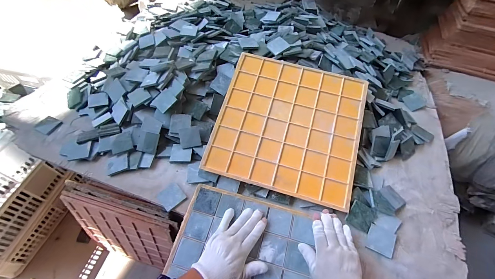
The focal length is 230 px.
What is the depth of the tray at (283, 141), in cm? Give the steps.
Edges: (219, 110), (357, 152)
True span ~ 35.3 cm
Span in pixels = sqrt((357 - 219)**2 + (152 - 110)**2) = 144 px
Distance from the camera = focal length * true span / span in pixels = 230 * 35.3 / 144 = 56.4 cm
